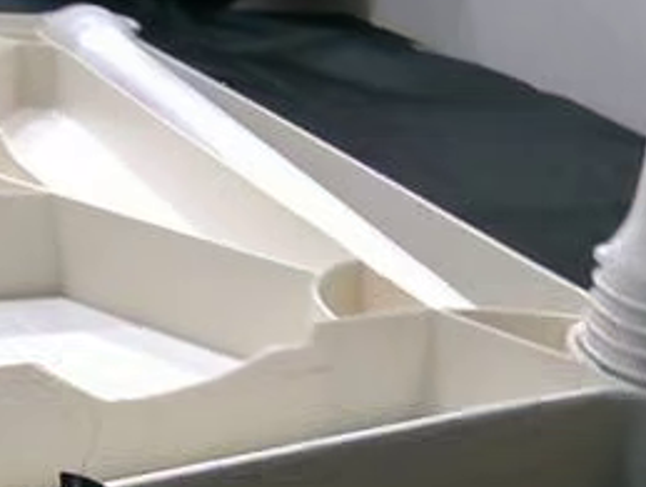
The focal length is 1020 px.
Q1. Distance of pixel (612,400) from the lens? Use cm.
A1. 24 cm

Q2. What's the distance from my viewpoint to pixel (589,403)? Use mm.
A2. 237 mm

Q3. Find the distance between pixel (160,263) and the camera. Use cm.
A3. 31 cm

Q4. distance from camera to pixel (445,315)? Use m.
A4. 0.28 m

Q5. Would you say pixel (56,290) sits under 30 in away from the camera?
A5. yes

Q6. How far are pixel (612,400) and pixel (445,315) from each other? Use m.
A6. 0.05 m

